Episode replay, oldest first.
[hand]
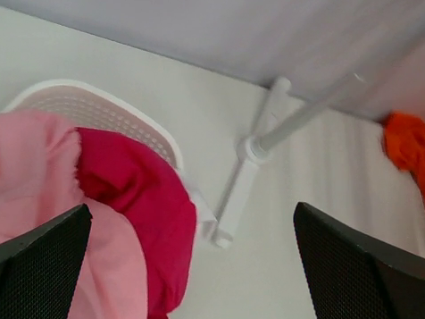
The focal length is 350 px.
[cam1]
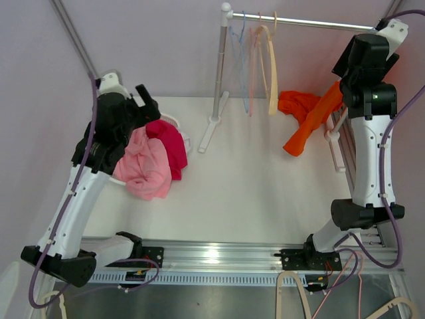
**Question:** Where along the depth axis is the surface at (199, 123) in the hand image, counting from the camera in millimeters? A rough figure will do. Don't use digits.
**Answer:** Six hundred twenty-one millimetres.

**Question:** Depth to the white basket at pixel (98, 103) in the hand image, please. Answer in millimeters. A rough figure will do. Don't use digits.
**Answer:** Four hundred eighty-seven millimetres.

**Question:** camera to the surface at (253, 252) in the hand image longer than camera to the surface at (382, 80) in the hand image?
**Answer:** No.

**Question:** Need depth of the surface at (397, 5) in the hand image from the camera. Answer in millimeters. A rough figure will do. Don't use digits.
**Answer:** Five hundred forty-nine millimetres.

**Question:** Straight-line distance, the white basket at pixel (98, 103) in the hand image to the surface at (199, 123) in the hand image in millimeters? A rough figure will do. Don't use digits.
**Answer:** One hundred ninety-two millimetres.

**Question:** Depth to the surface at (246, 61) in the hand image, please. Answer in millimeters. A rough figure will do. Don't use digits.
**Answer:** Six hundred seventy-one millimetres.

